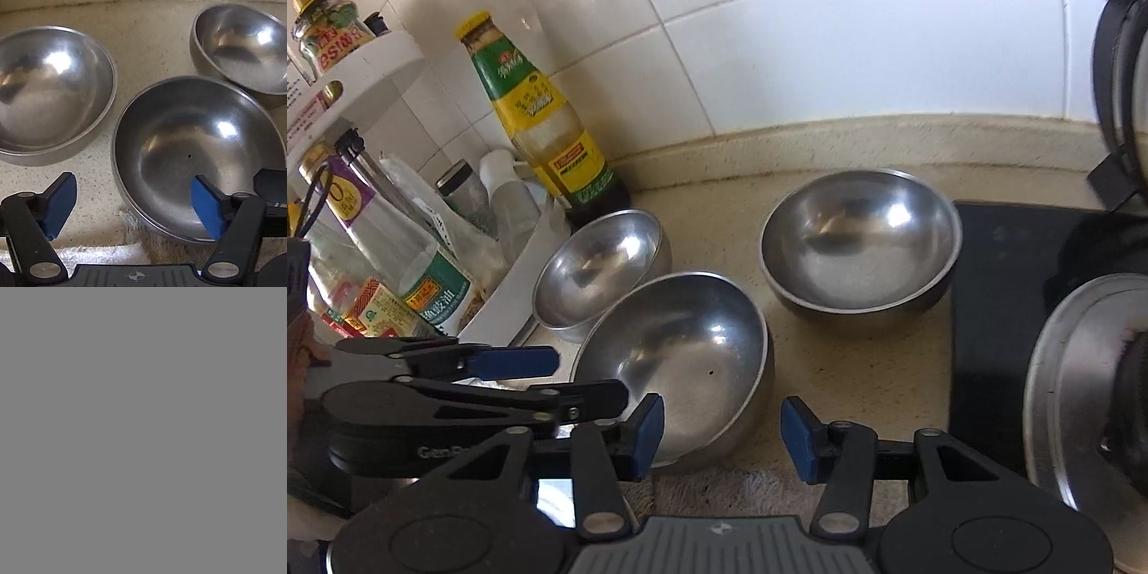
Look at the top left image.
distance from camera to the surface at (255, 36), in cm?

Maybe 26.6 cm.

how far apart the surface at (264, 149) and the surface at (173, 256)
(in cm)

Somewhere around 9.5 cm.

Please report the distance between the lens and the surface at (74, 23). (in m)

Roughly 0.302 m.

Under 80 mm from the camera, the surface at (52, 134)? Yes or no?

no

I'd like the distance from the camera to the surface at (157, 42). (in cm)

29.9 cm or so.

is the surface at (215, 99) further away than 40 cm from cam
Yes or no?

no

